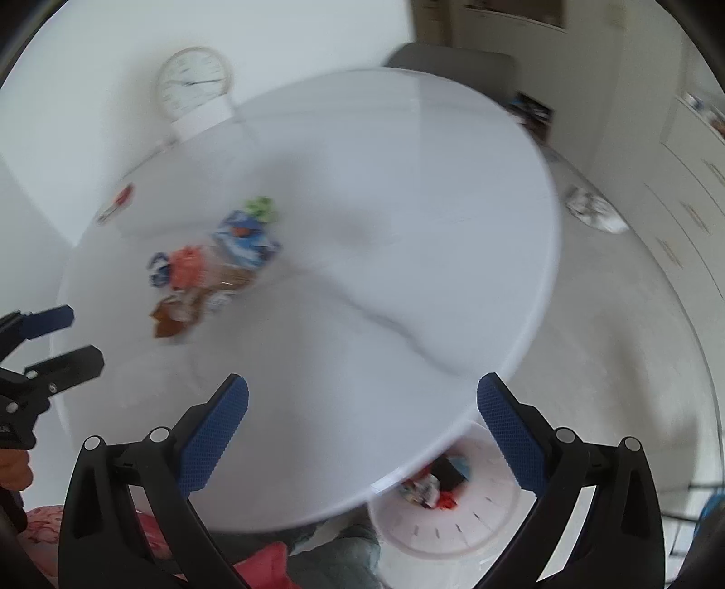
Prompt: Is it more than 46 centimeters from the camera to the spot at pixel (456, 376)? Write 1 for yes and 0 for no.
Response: 0

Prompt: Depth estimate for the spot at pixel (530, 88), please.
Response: The depth is 129.8 centimeters.

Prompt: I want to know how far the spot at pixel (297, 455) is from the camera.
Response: The camera is 20.5 centimeters from the spot at pixel (297, 455).

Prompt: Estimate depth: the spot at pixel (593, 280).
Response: The camera is 97.9 centimeters from the spot at pixel (593, 280).

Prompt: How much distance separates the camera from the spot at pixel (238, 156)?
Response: It's roughly 47.8 centimeters from the lens.

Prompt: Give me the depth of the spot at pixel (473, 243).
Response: Somewhere near 27.9 centimeters.

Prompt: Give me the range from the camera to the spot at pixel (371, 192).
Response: About 34.4 centimeters from the camera.

